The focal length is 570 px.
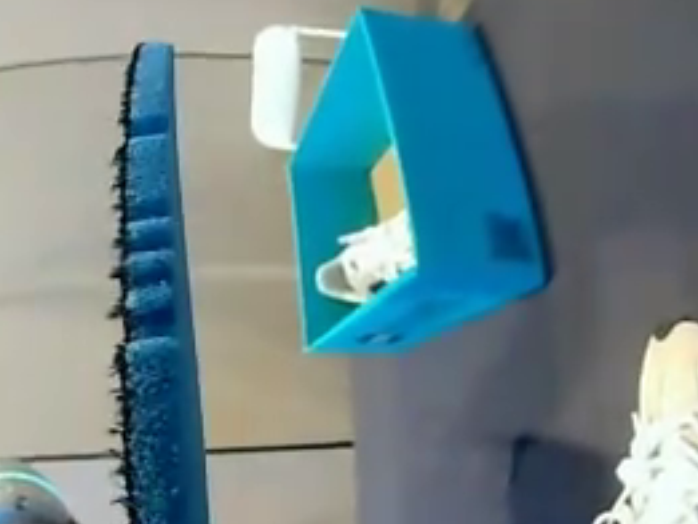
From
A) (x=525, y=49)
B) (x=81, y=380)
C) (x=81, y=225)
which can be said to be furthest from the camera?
(x=81, y=225)

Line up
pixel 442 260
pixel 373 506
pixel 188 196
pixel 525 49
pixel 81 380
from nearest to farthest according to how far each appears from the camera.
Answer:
pixel 442 260
pixel 525 49
pixel 373 506
pixel 81 380
pixel 188 196

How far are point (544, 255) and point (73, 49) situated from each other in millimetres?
1873

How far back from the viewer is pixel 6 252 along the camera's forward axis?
170.2cm

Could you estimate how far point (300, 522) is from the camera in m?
1.726

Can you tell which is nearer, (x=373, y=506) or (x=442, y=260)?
(x=442, y=260)

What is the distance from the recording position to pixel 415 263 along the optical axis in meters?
0.466

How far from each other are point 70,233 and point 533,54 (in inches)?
66.73

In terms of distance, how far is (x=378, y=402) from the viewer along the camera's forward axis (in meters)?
0.891

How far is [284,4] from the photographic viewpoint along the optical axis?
6.626 ft

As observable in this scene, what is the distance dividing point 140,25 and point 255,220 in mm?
853

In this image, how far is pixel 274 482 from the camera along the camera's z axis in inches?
66.08

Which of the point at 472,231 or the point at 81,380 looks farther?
the point at 81,380

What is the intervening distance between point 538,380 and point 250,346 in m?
1.426

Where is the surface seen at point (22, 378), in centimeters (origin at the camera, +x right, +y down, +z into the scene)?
(-103.5, 33.7, 155.4)

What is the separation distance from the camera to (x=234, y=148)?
1.994 metres

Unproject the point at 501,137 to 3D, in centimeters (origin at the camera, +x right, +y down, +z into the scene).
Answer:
(15.6, -13.0, 54.9)

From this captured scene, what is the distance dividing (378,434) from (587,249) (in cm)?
53.8

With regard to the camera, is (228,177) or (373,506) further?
(228,177)

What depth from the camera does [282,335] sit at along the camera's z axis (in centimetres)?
188.7

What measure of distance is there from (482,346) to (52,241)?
163.4cm

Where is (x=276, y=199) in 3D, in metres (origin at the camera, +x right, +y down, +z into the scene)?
(-0.251, -0.229, 2.033)

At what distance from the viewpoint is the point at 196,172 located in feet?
6.373
